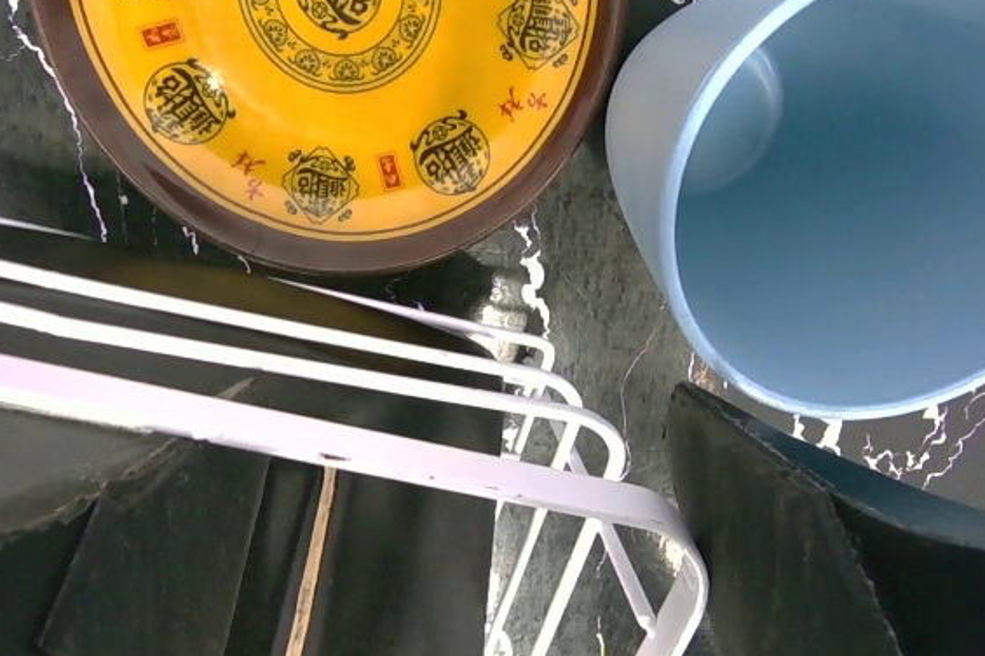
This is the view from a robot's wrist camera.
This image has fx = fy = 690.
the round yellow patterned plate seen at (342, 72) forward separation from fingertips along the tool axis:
9.4 cm.
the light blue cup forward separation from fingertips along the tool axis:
7.4 cm.
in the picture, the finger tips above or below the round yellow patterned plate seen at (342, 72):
Below.
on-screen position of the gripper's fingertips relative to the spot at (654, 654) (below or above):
Above.
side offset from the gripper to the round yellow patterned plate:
Left 3.4 cm.
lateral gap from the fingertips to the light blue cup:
Right 9.5 cm.
